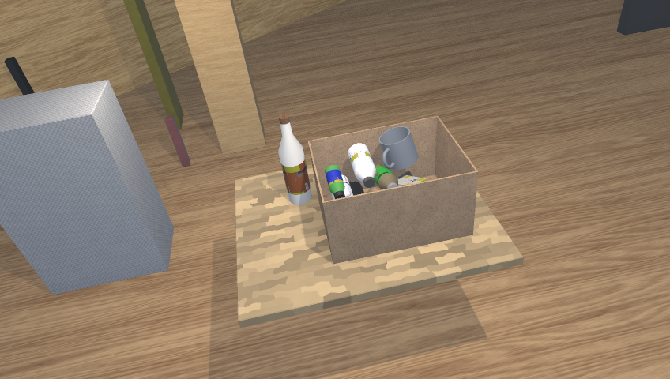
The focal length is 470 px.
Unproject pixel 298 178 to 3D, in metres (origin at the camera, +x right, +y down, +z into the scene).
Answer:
(-0.113, -0.035, 1.459)

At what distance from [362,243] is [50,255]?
152.2 centimetres

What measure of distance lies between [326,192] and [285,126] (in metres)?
0.270

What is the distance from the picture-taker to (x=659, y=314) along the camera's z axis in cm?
174.1

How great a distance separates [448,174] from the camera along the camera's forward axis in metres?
1.423

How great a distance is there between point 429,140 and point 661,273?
46.87 inches

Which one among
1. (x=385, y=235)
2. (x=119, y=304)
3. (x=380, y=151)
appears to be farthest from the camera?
(x=119, y=304)

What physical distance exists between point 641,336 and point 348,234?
121.0 cm

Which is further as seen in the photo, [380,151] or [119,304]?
[119,304]

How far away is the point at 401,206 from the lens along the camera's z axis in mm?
1217

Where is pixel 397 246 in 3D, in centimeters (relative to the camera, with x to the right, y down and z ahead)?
(17.3, 15.8, 130.3)

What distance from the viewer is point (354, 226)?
4.035 ft

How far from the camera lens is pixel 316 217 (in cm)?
146.2

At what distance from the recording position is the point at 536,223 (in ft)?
7.160

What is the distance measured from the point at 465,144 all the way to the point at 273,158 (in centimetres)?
114.1

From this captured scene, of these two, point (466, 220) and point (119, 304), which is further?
point (119, 304)

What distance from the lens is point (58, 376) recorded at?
1.836 m

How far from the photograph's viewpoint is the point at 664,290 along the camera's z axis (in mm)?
1820

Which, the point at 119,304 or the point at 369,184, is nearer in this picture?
the point at 369,184

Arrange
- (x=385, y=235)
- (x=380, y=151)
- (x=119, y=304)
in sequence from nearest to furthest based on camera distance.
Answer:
(x=385, y=235)
(x=380, y=151)
(x=119, y=304)

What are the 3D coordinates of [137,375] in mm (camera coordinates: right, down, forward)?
(-752, 707, 1798)

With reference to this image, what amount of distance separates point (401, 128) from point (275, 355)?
1.004 m

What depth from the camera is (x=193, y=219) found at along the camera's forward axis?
249.5 cm
